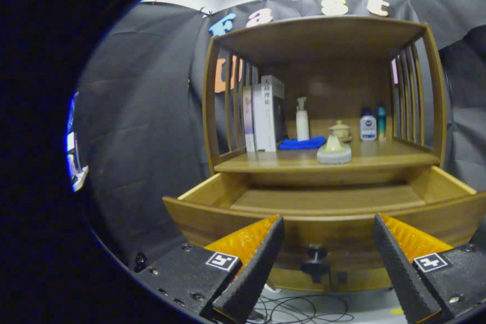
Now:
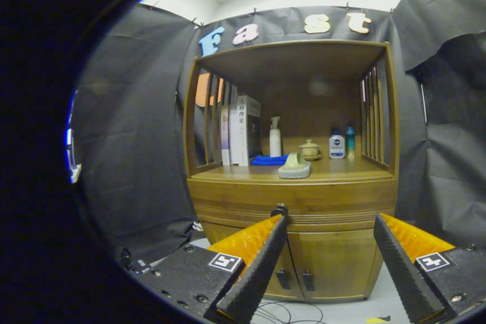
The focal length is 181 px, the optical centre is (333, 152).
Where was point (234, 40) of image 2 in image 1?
[248, 24]
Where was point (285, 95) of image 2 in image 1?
[311, 75]
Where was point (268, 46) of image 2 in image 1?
[293, 21]
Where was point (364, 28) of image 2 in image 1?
[384, 11]
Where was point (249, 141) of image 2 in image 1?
[275, 124]
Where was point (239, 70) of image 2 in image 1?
[262, 49]
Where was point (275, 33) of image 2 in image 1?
[291, 16]
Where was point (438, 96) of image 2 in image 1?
[462, 80]
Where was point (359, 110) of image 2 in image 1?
[390, 91]
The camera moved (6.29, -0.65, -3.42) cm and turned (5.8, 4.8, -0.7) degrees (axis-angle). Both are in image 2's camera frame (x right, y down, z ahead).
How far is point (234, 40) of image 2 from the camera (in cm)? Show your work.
In image 1: (248, 24)
Lens distortion: too large to triangulate
Depth by eye ≈ 96.0 cm
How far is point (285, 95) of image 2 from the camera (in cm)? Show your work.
In image 1: (311, 75)
Lens distortion: too large to triangulate
Depth by eye ≈ 70.8 cm
